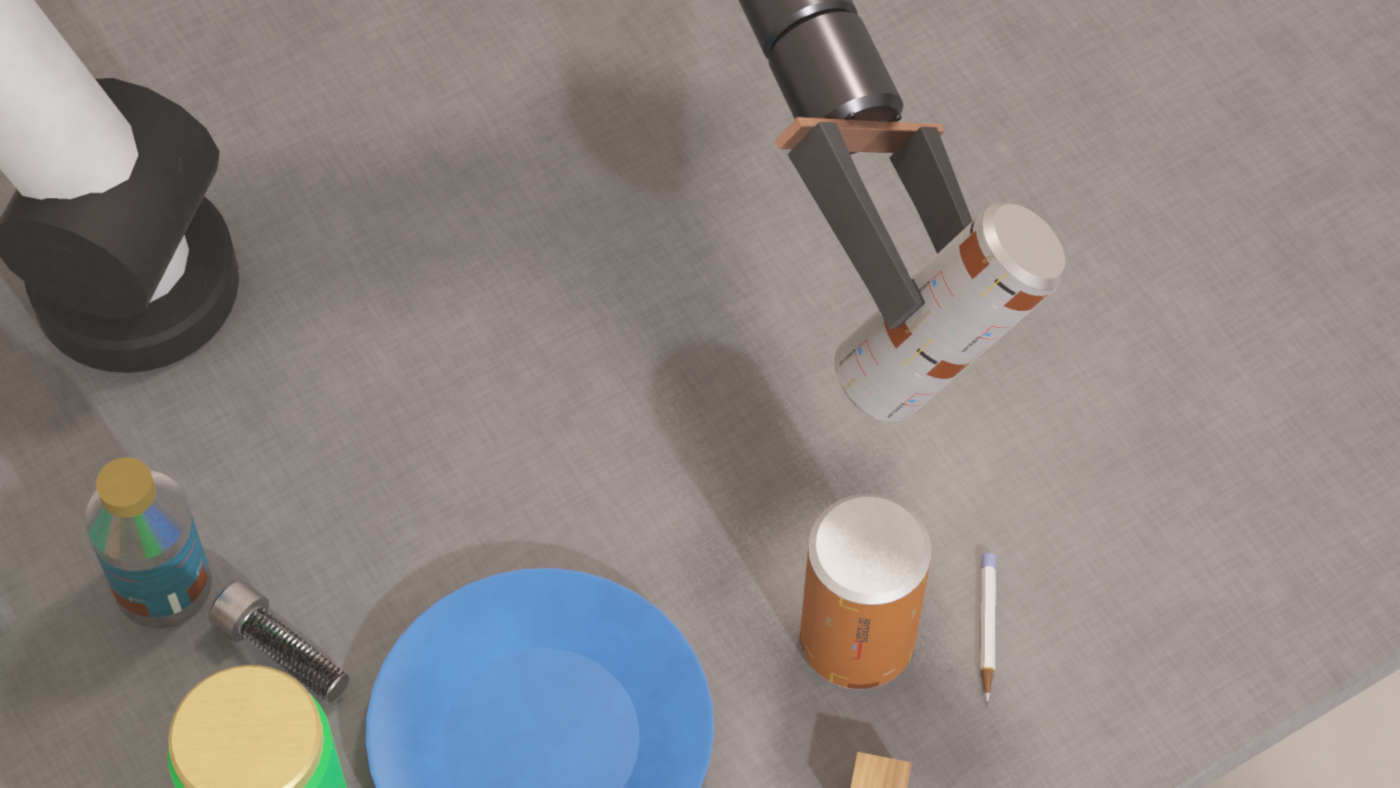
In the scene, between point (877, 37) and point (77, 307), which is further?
point (877, 37)

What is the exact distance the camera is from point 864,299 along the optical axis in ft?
5.470

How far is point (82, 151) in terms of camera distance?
1.510 meters

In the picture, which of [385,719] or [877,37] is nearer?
[385,719]

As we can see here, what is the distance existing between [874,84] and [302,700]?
435mm

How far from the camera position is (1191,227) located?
1.695 meters

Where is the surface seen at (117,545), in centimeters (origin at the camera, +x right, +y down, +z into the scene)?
(-31.7, 8.3, 147.4)

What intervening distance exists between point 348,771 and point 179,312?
30.3 centimetres

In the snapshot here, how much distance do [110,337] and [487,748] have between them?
0.341m

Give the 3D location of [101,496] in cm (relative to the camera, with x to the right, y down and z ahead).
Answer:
(-32.1, 5.5, 145.3)

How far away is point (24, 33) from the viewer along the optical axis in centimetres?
145.4

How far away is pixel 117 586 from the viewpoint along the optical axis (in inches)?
59.70

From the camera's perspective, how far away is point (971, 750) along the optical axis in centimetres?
152.1

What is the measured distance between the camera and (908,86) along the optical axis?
1.747 metres

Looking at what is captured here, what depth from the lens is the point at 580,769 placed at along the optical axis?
1509 millimetres

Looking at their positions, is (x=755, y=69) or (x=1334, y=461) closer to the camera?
(x=1334, y=461)

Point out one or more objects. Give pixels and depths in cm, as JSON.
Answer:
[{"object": "bottle", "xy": [147, 544], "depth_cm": 147.5}]

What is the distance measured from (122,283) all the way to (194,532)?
15.4 cm
